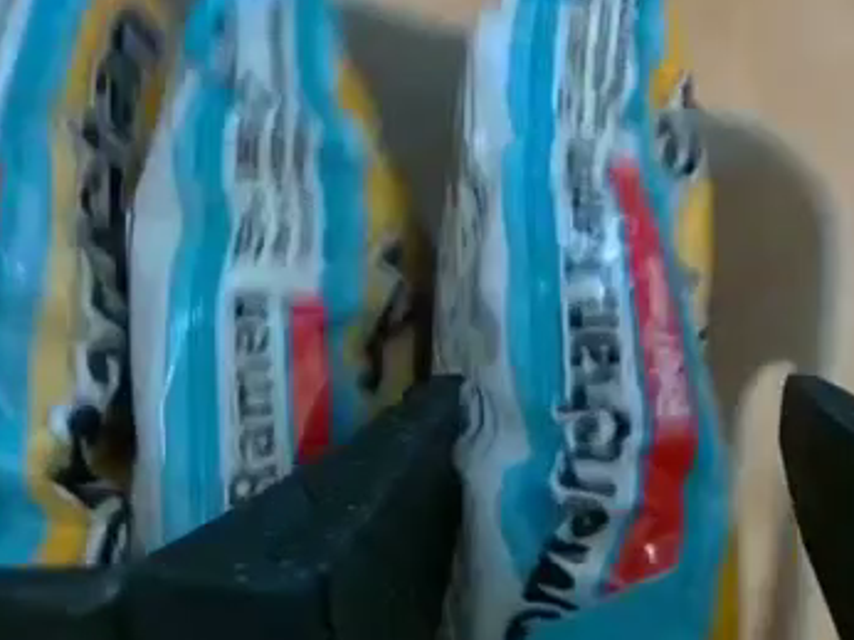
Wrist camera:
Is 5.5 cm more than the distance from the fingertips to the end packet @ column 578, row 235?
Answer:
Yep
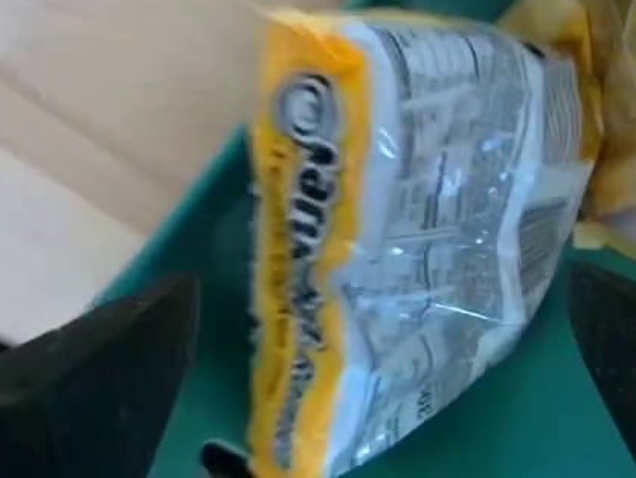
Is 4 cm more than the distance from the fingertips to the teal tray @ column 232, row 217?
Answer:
Nope
